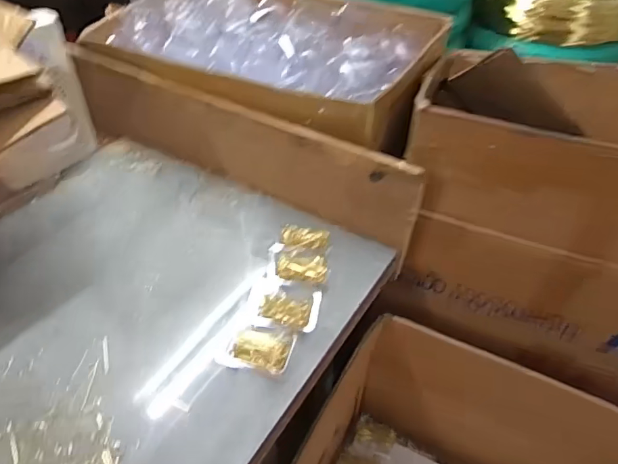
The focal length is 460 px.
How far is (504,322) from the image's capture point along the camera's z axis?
30.22 inches

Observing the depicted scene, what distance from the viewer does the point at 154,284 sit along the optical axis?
648 millimetres

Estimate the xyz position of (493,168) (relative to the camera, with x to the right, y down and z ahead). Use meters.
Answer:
(0.274, -0.093, 0.740)

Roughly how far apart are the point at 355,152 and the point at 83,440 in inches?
19.71

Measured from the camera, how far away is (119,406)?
1.655ft

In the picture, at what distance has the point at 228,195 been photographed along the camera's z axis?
2.681 feet

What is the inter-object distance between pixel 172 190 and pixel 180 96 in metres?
0.16

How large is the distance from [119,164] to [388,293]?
0.56 meters

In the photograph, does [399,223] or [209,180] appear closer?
[399,223]

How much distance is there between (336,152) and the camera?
67.8cm

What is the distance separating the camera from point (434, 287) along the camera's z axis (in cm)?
79.1

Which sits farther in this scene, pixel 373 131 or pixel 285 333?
pixel 373 131

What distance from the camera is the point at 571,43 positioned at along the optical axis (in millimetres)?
1420

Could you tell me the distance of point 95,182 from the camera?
81.9 cm

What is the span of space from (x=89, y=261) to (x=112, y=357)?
0.611ft

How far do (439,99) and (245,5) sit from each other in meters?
0.45

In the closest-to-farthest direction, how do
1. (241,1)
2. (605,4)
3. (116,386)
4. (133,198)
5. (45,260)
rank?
(116,386) < (45,260) < (133,198) < (241,1) < (605,4)

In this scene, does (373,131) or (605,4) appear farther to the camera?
(605,4)

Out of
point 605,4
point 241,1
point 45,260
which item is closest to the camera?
point 45,260

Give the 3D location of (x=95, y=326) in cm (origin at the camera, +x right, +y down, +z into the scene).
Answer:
(-28.9, 12.8, 58.3)

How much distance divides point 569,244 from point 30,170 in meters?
0.92

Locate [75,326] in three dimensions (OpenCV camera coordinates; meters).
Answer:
(-0.315, 0.128, 0.578)

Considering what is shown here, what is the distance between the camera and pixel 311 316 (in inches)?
23.75
